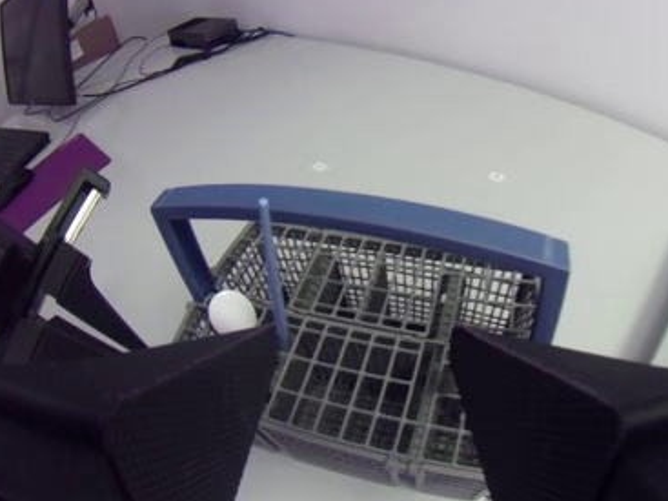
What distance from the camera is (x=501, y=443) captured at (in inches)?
3.09

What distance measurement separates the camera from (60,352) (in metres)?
0.18

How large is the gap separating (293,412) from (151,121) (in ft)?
2.44

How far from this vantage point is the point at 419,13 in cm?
69.2

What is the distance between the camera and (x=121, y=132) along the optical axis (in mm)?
766

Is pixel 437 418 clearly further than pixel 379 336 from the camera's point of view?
No

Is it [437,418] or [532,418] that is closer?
[532,418]

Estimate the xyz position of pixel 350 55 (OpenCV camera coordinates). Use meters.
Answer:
(0.030, -0.416, 0.818)

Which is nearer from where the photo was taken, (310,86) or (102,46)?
(310,86)

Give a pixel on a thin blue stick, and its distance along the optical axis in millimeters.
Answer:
[270,266], 187 millimeters

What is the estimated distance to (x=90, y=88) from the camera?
1.05m

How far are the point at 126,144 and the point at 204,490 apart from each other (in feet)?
2.58

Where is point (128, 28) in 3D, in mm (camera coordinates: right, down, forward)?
(-1059, -1083, 1673)

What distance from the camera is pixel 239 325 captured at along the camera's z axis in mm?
241

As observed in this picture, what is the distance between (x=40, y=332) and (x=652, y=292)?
511 mm

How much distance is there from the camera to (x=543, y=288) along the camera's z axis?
0.509 ft

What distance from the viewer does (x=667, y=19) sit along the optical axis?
38.1cm

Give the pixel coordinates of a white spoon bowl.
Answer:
(228, 306)

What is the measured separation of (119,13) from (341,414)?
222.5cm
